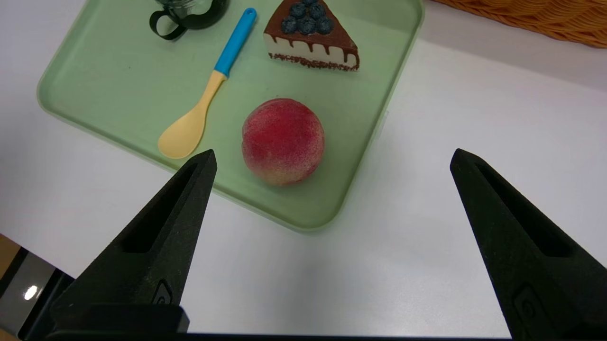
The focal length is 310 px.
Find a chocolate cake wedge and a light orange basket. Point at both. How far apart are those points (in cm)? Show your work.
Chocolate cake wedge: at (310, 40), depth ~ 27.9 cm
Light orange basket: at (535, 21), depth ~ 28.3 cm
Difference across the image ~ 21.0 cm
Depth difference = 28.3 - 27.9 = 0.4 cm
Distance = sqrt(difference across the image**2 + depth difference**2) = sqrt(21.0**2 + 0.4**2) = 21.0 cm
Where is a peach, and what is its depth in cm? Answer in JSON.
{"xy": [283, 140], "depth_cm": 23.6}
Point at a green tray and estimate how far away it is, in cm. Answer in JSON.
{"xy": [118, 94], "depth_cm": 35.0}
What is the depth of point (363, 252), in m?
0.279
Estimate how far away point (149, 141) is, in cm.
33.2
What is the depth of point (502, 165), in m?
0.276
